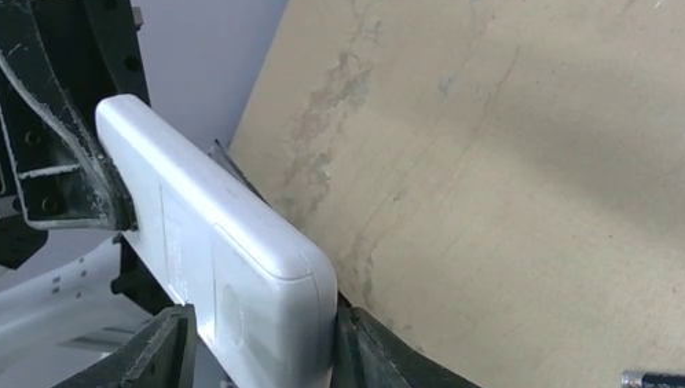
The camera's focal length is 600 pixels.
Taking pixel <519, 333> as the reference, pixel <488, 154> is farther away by 5 cm.
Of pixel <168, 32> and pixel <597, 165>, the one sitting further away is pixel <168, 32>.
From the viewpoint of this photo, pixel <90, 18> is 25 cm away.
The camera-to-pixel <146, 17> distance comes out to 67 cm.
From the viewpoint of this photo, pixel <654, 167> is 31 cm away.
